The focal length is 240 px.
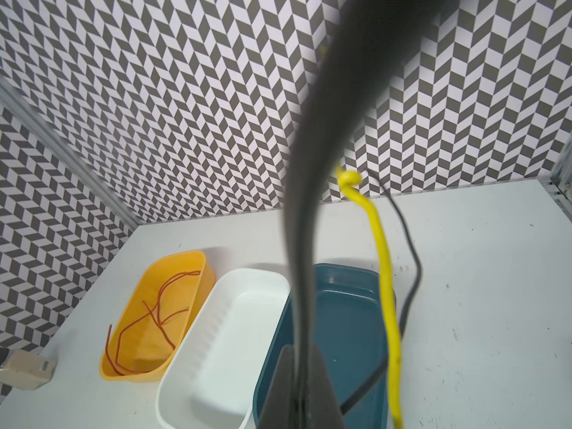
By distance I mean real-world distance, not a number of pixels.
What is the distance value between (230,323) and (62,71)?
0.643 meters

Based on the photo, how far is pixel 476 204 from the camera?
1.578 ft

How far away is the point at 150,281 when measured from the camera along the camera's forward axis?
58.0cm

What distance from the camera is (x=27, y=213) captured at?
0.625m

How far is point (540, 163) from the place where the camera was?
1.504ft

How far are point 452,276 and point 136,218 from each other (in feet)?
3.059

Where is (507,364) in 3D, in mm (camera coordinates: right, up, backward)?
(283, -180, -294)

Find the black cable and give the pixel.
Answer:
(418, 271)

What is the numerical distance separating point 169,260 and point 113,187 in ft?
1.194

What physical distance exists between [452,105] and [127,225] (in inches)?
38.75

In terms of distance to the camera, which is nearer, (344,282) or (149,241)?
(344,282)

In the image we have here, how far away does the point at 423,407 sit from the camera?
300 millimetres

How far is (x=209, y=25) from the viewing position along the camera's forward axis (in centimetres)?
43.5

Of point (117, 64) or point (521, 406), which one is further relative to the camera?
point (117, 64)

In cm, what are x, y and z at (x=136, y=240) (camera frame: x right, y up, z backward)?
(-50.7, -8.6, -81.7)

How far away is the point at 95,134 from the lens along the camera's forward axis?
64.9 cm

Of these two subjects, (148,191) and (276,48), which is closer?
(276,48)

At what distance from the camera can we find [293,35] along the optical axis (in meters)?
0.417
